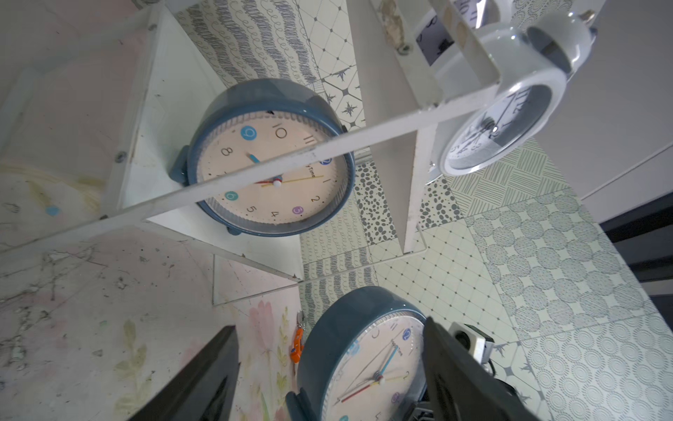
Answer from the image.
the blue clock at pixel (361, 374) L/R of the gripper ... right
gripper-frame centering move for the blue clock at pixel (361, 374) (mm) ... right 23, down 105
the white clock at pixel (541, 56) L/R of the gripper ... right
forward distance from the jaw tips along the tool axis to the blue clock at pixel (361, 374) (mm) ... 46
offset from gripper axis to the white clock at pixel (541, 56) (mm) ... right 115, up 98
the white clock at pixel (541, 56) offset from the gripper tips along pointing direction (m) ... 0.088
